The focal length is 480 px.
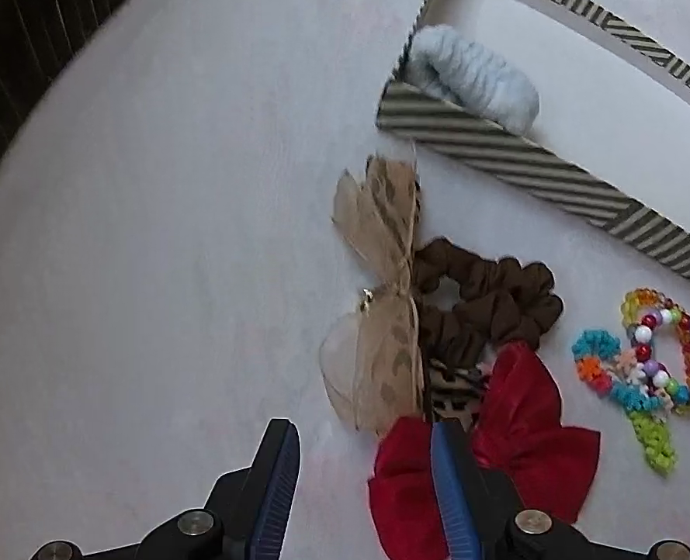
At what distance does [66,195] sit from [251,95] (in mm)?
113

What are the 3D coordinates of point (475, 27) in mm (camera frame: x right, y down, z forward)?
(96, -192, 315)

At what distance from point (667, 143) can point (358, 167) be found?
0.271m

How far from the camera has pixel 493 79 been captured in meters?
0.238

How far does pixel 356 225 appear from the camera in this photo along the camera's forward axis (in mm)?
195

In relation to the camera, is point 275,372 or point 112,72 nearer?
point 275,372

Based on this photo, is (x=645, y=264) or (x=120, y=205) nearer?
(x=120, y=205)

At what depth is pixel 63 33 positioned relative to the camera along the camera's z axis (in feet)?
1.122

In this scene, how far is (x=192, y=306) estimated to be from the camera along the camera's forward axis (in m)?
0.197

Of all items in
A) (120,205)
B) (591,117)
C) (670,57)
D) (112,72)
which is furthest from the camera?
(670,57)

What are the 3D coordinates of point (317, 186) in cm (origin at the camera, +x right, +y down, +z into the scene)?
(-1.3, -4.6, 23.2)

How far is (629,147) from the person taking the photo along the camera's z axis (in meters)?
0.297

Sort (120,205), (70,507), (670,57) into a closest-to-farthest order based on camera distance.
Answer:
(70,507), (120,205), (670,57)

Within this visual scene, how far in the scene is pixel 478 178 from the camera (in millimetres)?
253

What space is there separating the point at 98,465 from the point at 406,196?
170 millimetres

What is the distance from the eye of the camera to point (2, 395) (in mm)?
165

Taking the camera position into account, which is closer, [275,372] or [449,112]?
[275,372]

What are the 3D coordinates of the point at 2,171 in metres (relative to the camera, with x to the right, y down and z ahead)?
(-0.184, -0.061, 0.203)

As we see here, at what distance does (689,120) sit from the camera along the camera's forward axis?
341 millimetres

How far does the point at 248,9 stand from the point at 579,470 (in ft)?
1.085

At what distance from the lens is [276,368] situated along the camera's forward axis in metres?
0.194

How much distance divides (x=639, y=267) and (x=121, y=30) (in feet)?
1.181

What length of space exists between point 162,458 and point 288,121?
177 mm
